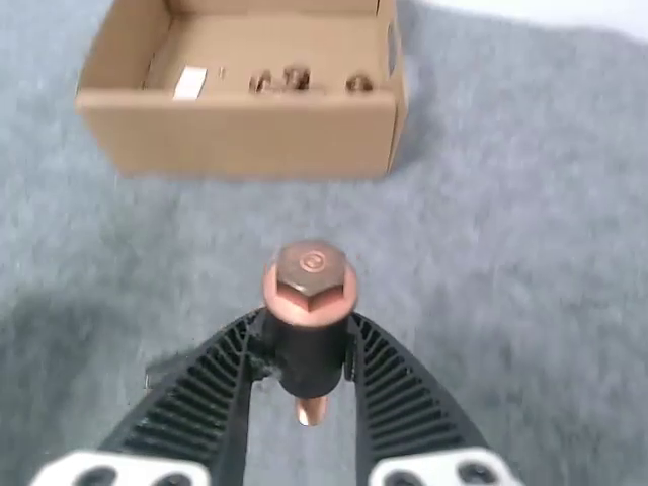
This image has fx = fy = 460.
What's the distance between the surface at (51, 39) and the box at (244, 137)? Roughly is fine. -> 239 mm
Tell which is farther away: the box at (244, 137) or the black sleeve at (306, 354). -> the box
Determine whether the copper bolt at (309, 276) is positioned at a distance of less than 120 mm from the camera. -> yes
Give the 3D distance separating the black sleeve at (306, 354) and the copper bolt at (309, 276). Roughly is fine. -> 24 mm
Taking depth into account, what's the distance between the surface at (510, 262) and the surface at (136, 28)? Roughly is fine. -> 309 mm
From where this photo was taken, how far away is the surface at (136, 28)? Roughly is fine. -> 335 mm
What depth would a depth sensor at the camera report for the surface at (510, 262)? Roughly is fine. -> 282 mm
